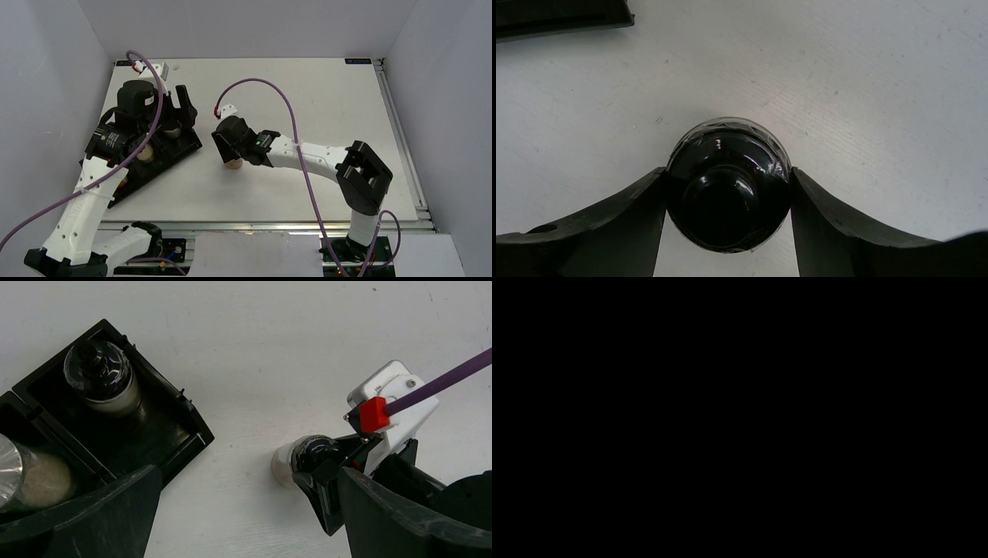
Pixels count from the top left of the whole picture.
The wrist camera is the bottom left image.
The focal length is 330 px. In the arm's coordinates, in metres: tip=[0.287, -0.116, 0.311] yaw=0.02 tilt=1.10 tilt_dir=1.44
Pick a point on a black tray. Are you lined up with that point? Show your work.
Black tray: at (179, 429)
Where the gripper would land if lowered vertically: (196, 491)
Offset right in the image ≈ -0.026 m
Offset up in the image ≈ 0.081 m
Image right, in the arm's axes = (cos(yaw), sin(yaw)) = (cos(0.02), sin(0.02)) = (1.000, 0.020)
Image up, in the arm's axes = (-sin(yaw), cos(yaw)) = (-0.020, 1.000)
Move = offset right × image right + offset up × image up = -0.026 × (1.000, 0.020) + 0.081 × (-0.020, 1.000) = (-0.028, 0.080) m
Target = tip + move = (0.287, -0.116) + (-0.028, 0.080) = (0.259, -0.036) m
Length of the move = √((-0.028)² + 0.080²) = 0.085 m
Lined up (within 0.02 m)? 0.085 ≥ 0.02, so no
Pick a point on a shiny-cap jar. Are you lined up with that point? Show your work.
Shiny-cap jar: at (21, 471)
Where the gripper would land if lowered vertically: (196, 491)
Offset right in the image ≈ -0.148 m
Offset up in the image ≈ 0.010 m
Image right, in the arm's axes = (cos(yaw), sin(yaw)) = (cos(0.02), sin(0.02)) = (1.000, 0.020)
Image up, in the arm's axes = (-sin(yaw), cos(yaw)) = (-0.020, 1.000)
Move = offset right × image right + offset up × image up = -0.148 × (1.000, 0.020) + 0.010 × (-0.020, 1.000) = (-0.148, 0.007) m
Target = tip + move = (0.287, -0.116) + (-0.148, 0.007) = (0.139, -0.109) m
Length of the move = √((-0.148)² + 0.007²) = 0.148 m
Lined up (within 0.02 m)? 0.148 ≥ 0.02, so no
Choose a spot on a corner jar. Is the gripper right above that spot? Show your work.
Corner jar: at (100, 371)
Where the gripper would land if lowered vertically: (196, 491)
Offset right in the image ≈ -0.103 m
Offset up in the image ≈ 0.107 m
Image right, in the arm's axes = (cos(yaw), sin(yaw)) = (cos(0.02), sin(0.02)) = (1.000, 0.020)
Image up, in the arm's axes = (-sin(yaw), cos(yaw)) = (-0.020, 1.000)
Move = offset right × image right + offset up × image up = -0.103 × (1.000, 0.020) + 0.107 × (-0.020, 1.000) = (-0.105, 0.105) m
Target = tip + move = (0.287, -0.116) + (-0.105, 0.105) = (0.182, -0.011) m
Length of the move = √((-0.105)² + 0.105²) = 0.148 m
Lined up (within 0.02 m)? 0.148 ≥ 0.02, so no
